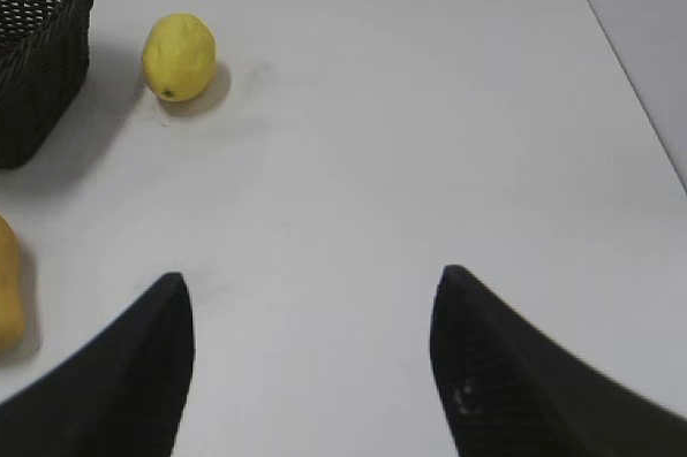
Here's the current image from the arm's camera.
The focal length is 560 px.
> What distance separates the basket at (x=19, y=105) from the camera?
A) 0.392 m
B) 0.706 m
A
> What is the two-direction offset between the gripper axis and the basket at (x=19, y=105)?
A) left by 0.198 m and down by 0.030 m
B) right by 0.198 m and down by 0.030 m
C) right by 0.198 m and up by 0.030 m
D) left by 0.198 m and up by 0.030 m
A
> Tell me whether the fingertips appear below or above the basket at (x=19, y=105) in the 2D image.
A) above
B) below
B
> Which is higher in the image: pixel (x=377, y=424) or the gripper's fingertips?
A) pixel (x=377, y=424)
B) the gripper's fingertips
B
